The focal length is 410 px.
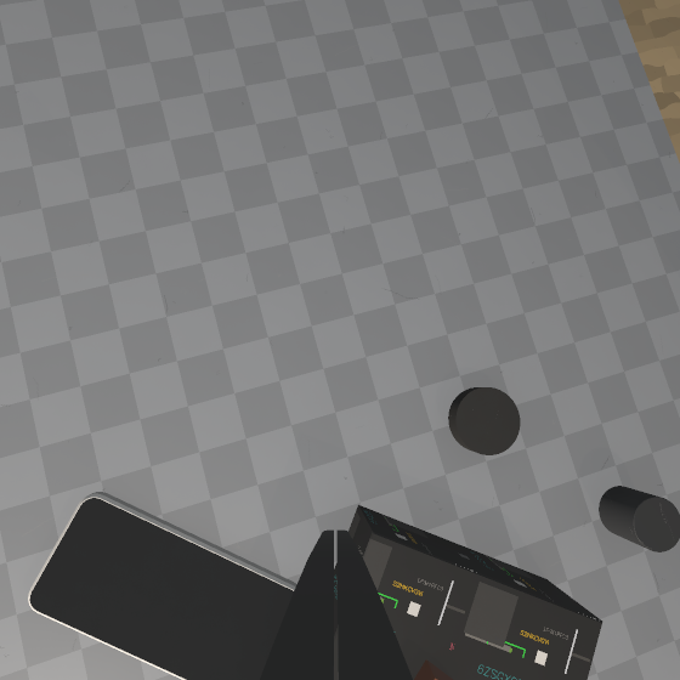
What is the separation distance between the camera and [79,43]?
0.281m

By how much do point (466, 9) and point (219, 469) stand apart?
0.386 metres

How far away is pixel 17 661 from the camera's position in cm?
23.2

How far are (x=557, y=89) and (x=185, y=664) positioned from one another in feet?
1.537

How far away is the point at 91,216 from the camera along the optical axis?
0.267m

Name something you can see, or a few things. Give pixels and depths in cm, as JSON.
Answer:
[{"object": "cap", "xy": [485, 420], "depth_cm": 26.4}, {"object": "cylinder", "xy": [640, 517], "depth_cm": 25.0}, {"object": "box", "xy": [470, 607], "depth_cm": 21.2}, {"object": "phone", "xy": [160, 593], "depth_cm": 23.7}]

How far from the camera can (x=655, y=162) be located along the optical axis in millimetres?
318

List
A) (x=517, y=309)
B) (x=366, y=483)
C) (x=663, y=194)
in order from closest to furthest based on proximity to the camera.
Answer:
(x=366, y=483) < (x=517, y=309) < (x=663, y=194)

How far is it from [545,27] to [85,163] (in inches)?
14.21

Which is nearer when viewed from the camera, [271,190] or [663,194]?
[271,190]

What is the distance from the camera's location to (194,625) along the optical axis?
23.6 cm

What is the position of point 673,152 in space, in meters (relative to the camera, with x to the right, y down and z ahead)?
(0.263, -0.148, 0.320)

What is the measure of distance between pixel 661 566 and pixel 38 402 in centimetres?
42.3

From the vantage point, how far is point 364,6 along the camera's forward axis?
308 mm

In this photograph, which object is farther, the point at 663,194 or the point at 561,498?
the point at 663,194

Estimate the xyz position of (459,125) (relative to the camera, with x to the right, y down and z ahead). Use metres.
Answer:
(0.089, -0.160, 0.304)

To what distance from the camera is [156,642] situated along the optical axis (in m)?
0.233

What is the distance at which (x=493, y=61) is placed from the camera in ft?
1.028
